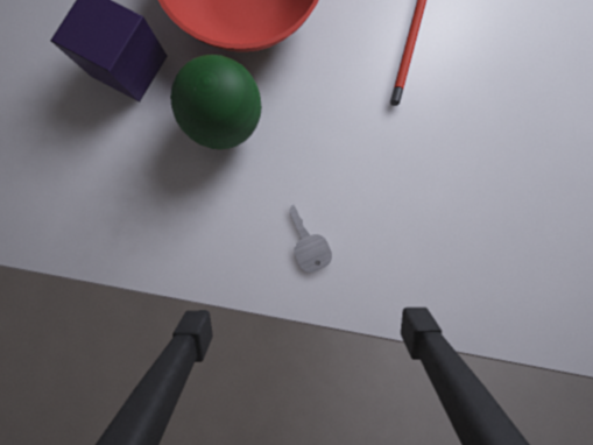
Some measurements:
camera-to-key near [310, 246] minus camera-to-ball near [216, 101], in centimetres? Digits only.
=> 4.7
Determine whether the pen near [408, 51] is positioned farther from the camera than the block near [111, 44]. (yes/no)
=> Yes
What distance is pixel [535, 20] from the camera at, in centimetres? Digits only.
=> 24.3
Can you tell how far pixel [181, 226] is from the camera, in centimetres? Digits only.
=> 22.0
